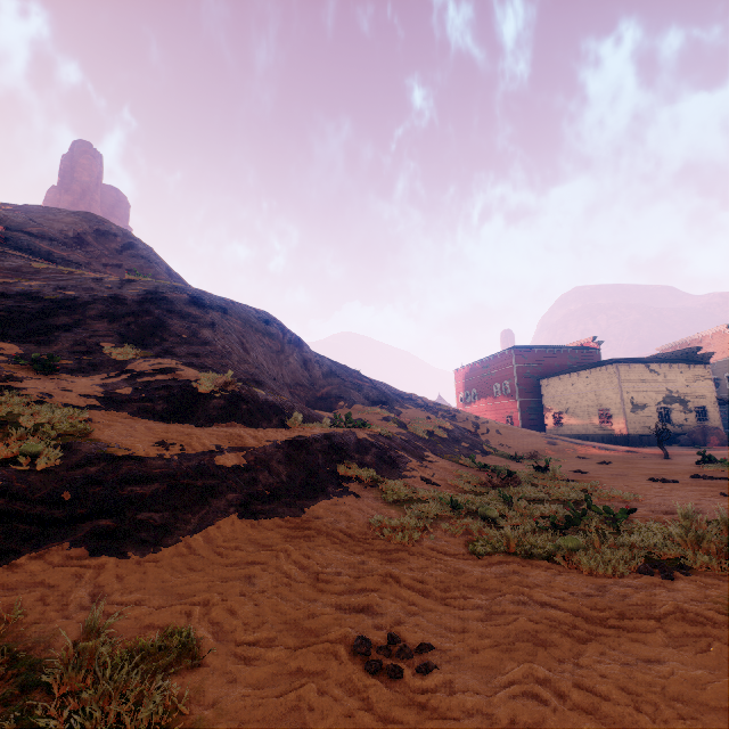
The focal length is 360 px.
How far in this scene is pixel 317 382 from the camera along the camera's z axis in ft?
75.1

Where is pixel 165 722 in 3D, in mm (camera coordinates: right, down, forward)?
(-1149, 2071, 2107)

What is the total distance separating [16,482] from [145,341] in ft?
30.8

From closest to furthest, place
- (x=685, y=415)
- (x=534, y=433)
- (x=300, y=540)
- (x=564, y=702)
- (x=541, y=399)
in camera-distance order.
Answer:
(x=564, y=702) < (x=300, y=540) < (x=534, y=433) < (x=685, y=415) < (x=541, y=399)

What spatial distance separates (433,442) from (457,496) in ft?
27.9

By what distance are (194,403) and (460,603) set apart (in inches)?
314

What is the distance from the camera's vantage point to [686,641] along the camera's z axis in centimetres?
290

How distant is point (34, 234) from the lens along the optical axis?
927 inches

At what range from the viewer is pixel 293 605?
3.45 metres

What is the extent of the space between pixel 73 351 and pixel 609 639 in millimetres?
13144

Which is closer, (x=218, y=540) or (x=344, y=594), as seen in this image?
(x=344, y=594)

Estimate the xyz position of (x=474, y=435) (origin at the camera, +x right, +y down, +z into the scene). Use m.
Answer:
(7.03, 4.55, 23.31)

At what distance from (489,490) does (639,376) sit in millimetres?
30131

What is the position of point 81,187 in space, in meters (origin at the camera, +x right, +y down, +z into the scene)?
(-55.23, -34.56, 71.12)

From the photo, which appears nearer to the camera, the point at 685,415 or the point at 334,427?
the point at 334,427

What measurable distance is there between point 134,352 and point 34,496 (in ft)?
27.0

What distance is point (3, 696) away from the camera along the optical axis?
2246mm

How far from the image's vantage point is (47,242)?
2358 centimetres

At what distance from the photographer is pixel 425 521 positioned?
19.7 feet

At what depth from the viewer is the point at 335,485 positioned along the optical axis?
7.70 meters

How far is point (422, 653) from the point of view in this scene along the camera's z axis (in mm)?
2797

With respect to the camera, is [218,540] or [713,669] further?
[218,540]

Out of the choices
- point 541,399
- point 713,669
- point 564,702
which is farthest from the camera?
point 541,399
